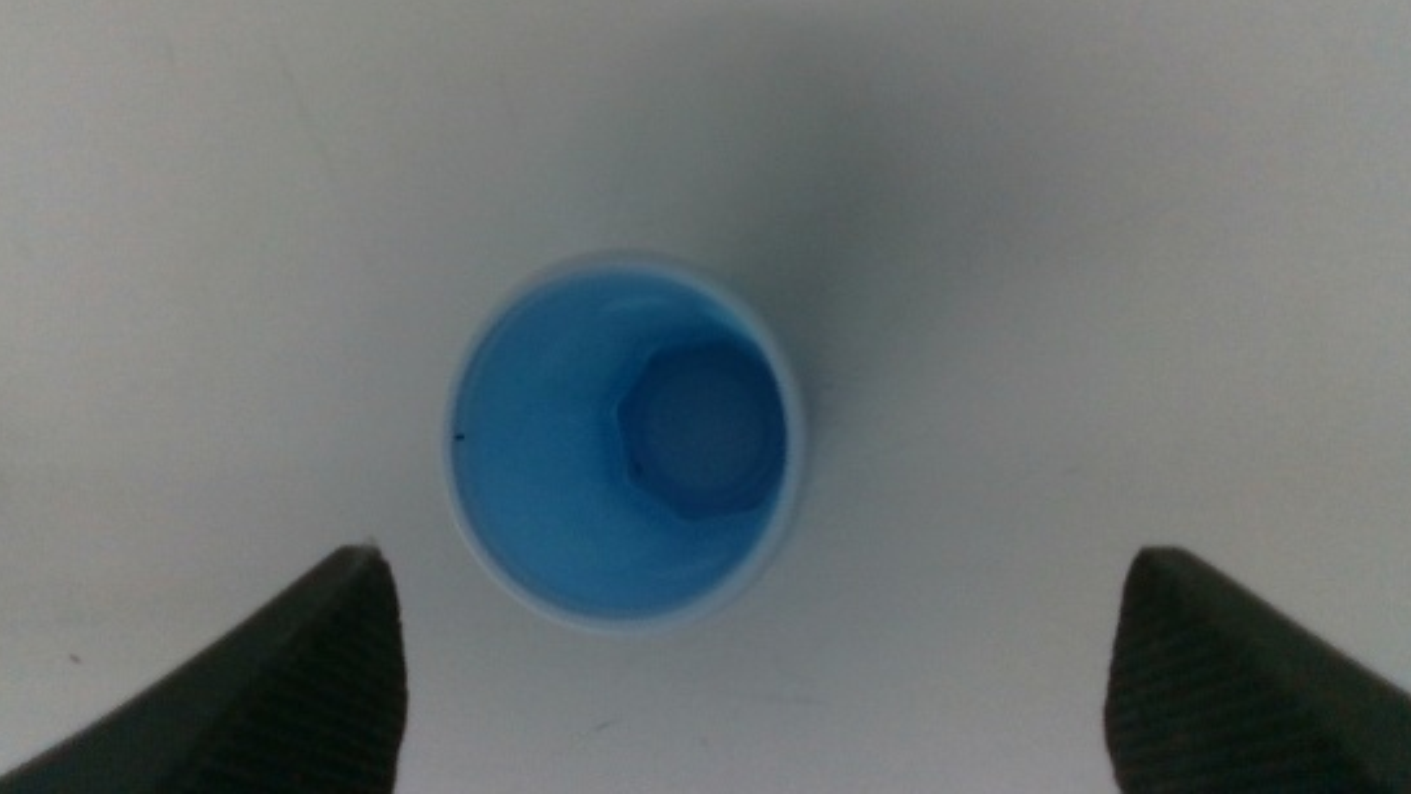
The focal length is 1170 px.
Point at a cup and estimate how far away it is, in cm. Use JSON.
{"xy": [626, 406], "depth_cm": 29.5}
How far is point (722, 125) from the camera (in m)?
0.298
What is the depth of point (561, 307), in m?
0.238
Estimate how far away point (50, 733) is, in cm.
32.8
